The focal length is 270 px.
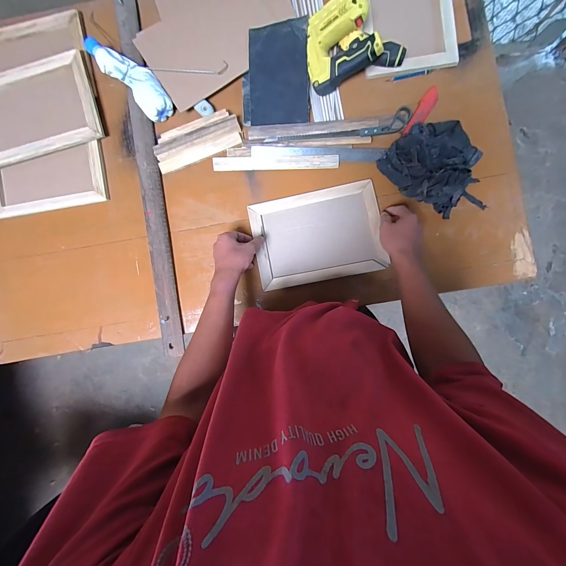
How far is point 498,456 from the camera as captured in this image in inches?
8.18

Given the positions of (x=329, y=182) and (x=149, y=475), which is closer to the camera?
(x=149, y=475)

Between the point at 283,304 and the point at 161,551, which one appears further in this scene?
the point at 283,304

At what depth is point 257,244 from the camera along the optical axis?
0.585 metres

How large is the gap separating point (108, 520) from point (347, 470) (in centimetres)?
19.3

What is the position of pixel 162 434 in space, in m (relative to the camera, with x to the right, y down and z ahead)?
(-0.141, 0.177, 0.319)

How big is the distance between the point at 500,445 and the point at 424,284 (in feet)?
0.975

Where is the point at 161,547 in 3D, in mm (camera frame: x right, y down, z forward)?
(-76, 164, 169)

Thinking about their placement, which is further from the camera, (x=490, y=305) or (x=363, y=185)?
(x=490, y=305)

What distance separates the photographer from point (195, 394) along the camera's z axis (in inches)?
15.60

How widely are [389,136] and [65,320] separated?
0.894m

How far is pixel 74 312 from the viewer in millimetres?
672

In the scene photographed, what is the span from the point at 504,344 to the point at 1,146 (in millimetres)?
2044

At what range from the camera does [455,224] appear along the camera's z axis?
625 millimetres

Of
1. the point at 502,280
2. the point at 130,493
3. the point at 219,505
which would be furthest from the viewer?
the point at 502,280

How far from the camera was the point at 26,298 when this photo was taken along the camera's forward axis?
2.226 ft

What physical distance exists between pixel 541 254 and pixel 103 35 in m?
1.917

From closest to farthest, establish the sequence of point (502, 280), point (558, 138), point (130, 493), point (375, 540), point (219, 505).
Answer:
point (375, 540)
point (219, 505)
point (130, 493)
point (502, 280)
point (558, 138)

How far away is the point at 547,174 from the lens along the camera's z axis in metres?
1.352

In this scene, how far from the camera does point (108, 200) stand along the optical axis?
0.663m

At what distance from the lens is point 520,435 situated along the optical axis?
0.228m

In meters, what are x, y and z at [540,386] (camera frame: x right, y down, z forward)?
(1.279, 0.513, 1.351)

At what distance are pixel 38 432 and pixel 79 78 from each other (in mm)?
1690
